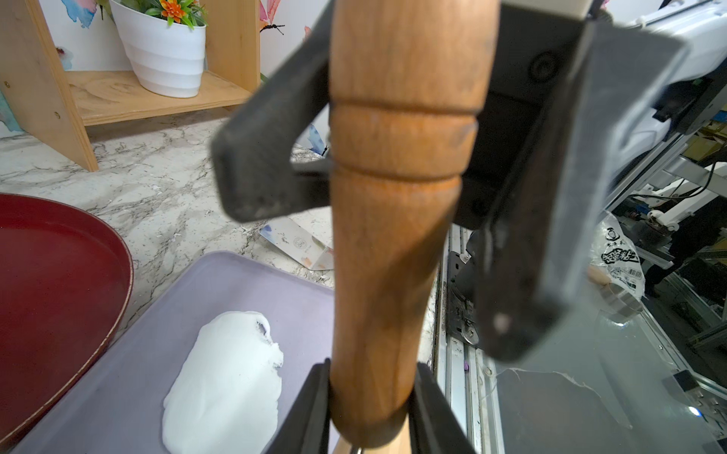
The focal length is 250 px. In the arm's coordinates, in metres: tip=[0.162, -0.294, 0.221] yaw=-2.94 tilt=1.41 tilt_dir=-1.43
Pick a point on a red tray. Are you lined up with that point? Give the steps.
Red tray: at (66, 270)
Going straight down, the gripper lands at: (367, 375)
Error right in the picture ≈ -0.277 m
Error up in the picture ≈ 0.153 m
Picture right, in the arm's axes = (cos(yaw), sin(yaw)) = (cos(-2.94), sin(-2.94)) = (-0.980, -0.200)
Picture up, in the arm's axes = (-sin(yaw), cos(yaw)) = (0.200, -0.980)
Move = error right × picture right + error up × picture up = -0.277 × (-0.980, -0.200) + 0.153 × (0.200, -0.980) = (0.302, -0.095) m
New position = tip + move = (0.162, -0.294) + (0.302, -0.095) = (0.464, -0.389) m
Distance to move = √(0.302² + (-0.095)²) = 0.317 m
Lined up (within 0.02 m)? 0.317 ≥ 0.02, so no
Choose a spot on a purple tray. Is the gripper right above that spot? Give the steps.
Purple tray: at (104, 418)
Going straight down, the gripper lands at: (367, 375)
Error right in the picture ≈ -0.161 m
Error up in the picture ≈ 0.036 m (measured parallel to the ground, though from here the point appears below the landing spot)
Picture right, in the arm's axes = (cos(yaw), sin(yaw)) = (cos(-2.94), sin(-2.94)) = (-0.980, -0.200)
Picture up, in the arm's axes = (-sin(yaw), cos(yaw)) = (0.200, -0.980)
Move = error right × picture right + error up × picture up = -0.161 × (-0.980, -0.200) + 0.036 × (0.200, -0.980) = (0.165, -0.003) m
New position = tip + move = (0.162, -0.294) + (0.165, -0.003) = (0.327, -0.297) m
Distance to move = √(0.165² + (-0.003)²) = 0.165 m
Lined up (within 0.02 m)? 0.165 ≥ 0.02, so no
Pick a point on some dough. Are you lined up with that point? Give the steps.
Dough: at (220, 401)
Going straight down, the gripper lands at: (367, 375)
Error right in the picture ≈ -0.080 m
Error up in the picture ≈ 0.059 m (measured parallel to the ground, though from here the point appears below the landing spot)
Picture right, in the arm's axes = (cos(yaw), sin(yaw)) = (cos(-2.94), sin(-2.94)) = (-0.980, -0.200)
Picture up, in the arm's axes = (-sin(yaw), cos(yaw)) = (0.200, -0.980)
Move = error right × picture right + error up × picture up = -0.080 × (-0.980, -0.200) + 0.059 × (0.200, -0.980) = (0.090, -0.042) m
New position = tip + move = (0.162, -0.294) + (0.090, -0.042) = (0.252, -0.336) m
Distance to move = √(0.090² + (-0.042)²) = 0.099 m
Lined up (within 0.02 m)? 0.099 ≥ 0.02, so no
